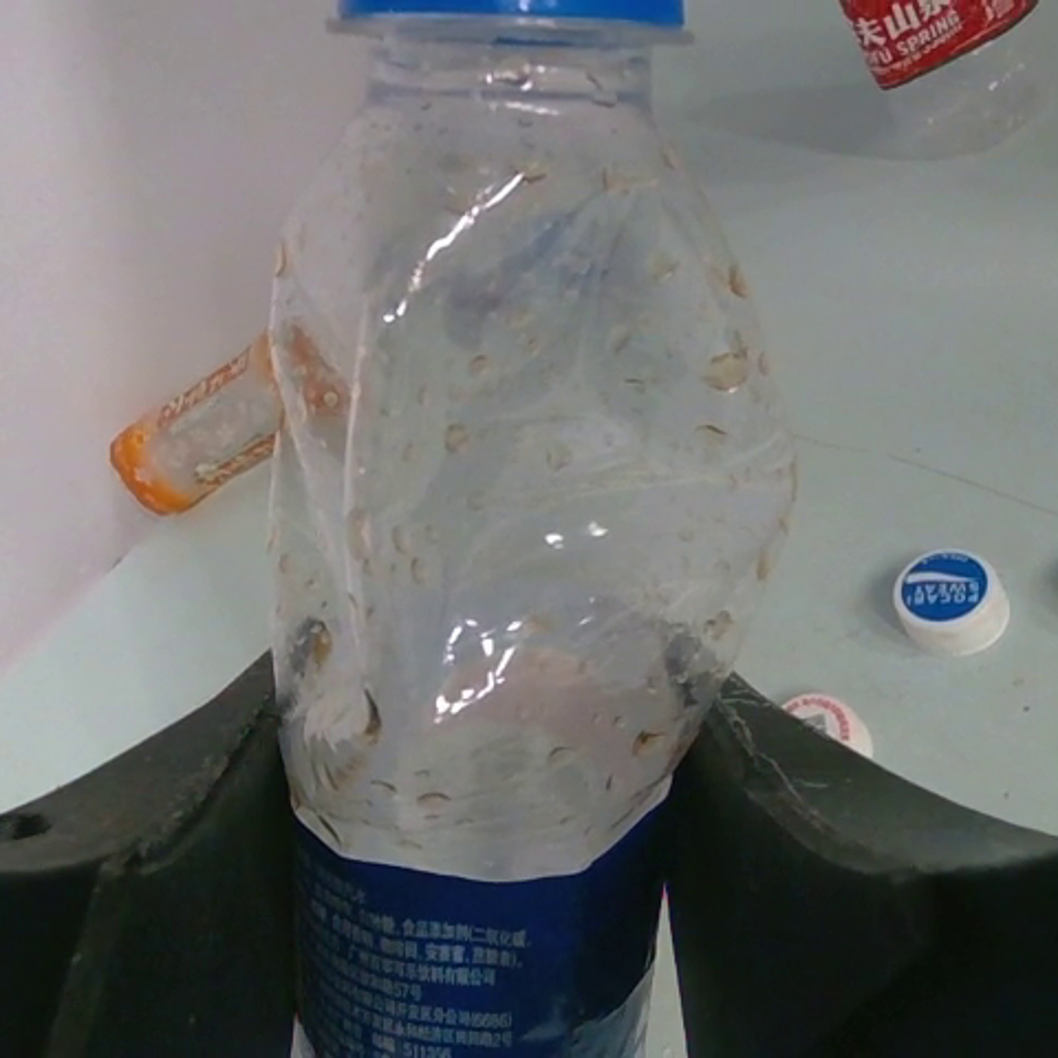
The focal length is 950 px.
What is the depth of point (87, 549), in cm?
65.6
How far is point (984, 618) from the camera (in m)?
0.269
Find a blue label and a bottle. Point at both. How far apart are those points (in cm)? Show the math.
Blue label: at (457, 968), depth ≈ 9.2 cm
Bottle: at (536, 490), depth ≈ 8.4 cm
Gap across the image ≈ 4.7 cm
Depth gap = 9.2 - 8.4 = 0.8 cm
Straight-line distance = √(gap across the image² + depth gap²) = √(4.7² + 0.8²) = 4.8 cm
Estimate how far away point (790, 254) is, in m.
0.438
